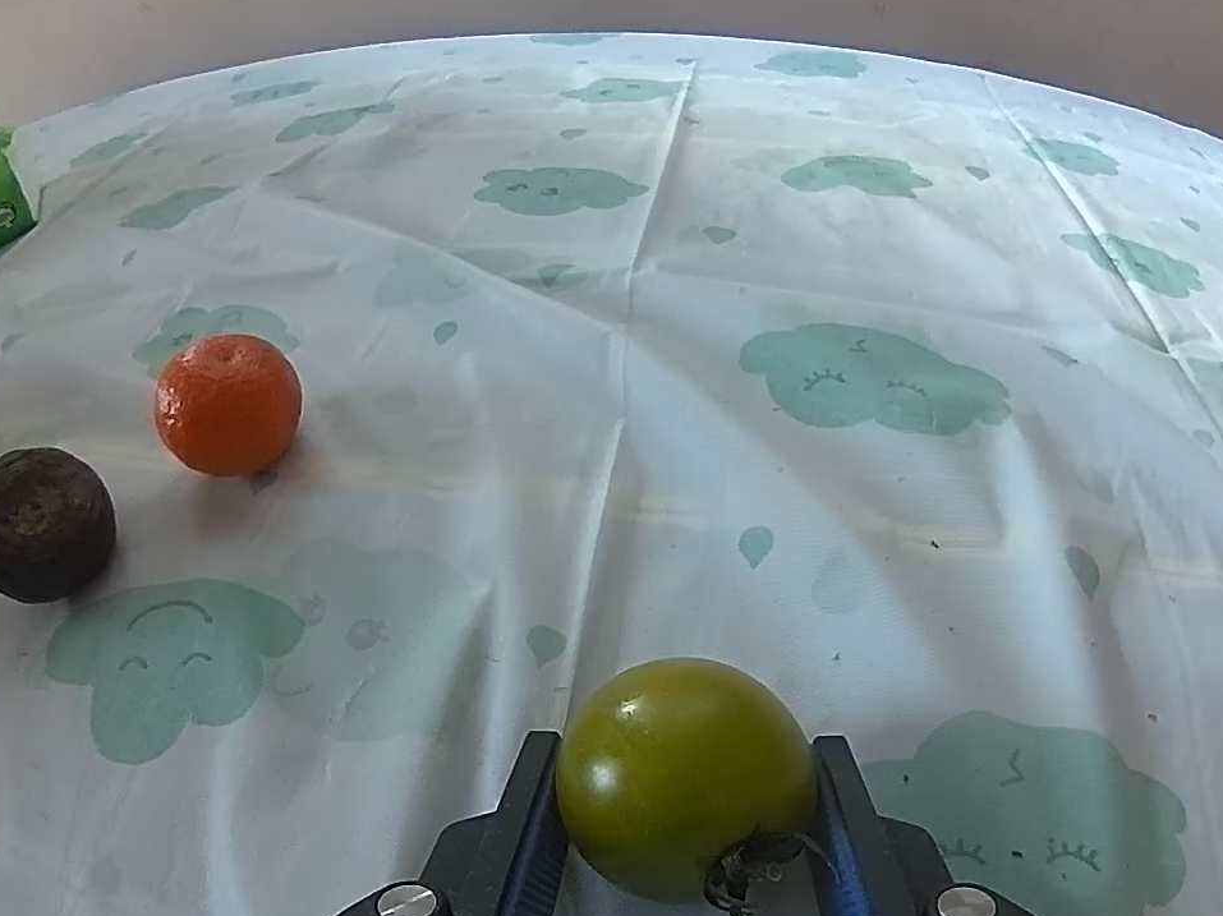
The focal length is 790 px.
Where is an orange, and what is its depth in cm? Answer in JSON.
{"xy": [228, 397], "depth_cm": 15.6}
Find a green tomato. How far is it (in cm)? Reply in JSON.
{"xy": [681, 760], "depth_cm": 9.7}
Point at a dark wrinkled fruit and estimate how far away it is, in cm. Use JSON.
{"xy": [42, 524], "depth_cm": 13.7}
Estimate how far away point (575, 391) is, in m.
0.191
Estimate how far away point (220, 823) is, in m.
0.118
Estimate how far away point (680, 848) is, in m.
0.096
